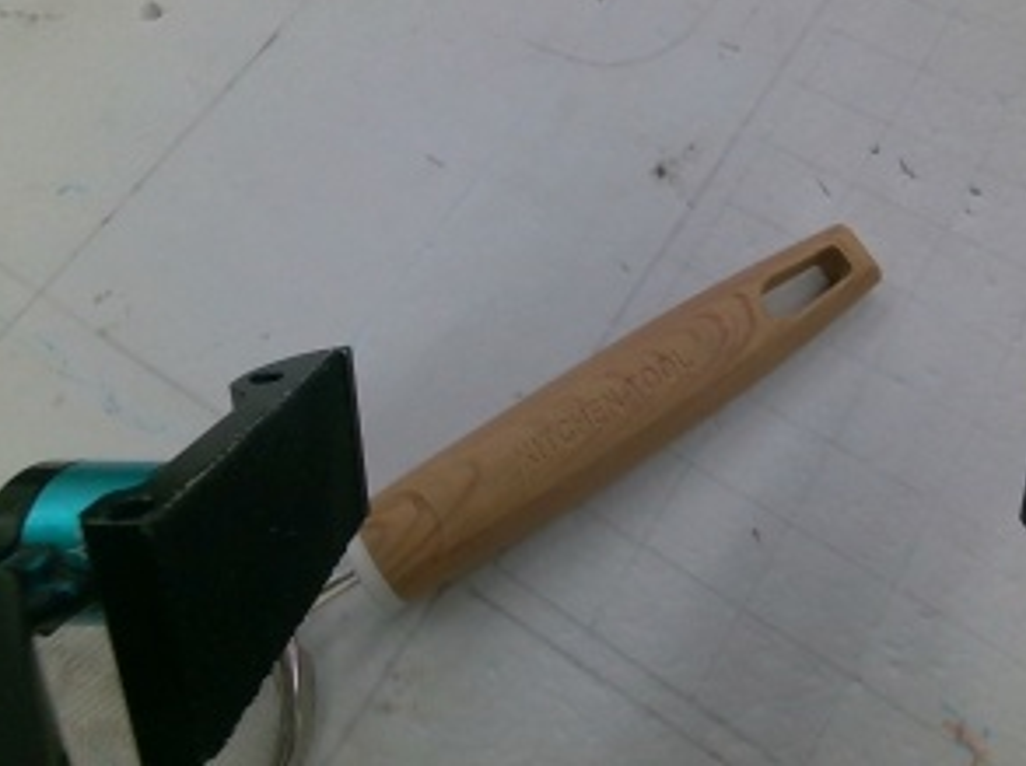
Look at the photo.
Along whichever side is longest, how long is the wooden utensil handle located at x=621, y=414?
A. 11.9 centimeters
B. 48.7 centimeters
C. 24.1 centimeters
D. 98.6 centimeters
A
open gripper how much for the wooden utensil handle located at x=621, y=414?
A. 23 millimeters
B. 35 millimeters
A
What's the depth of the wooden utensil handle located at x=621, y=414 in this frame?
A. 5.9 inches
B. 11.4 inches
A
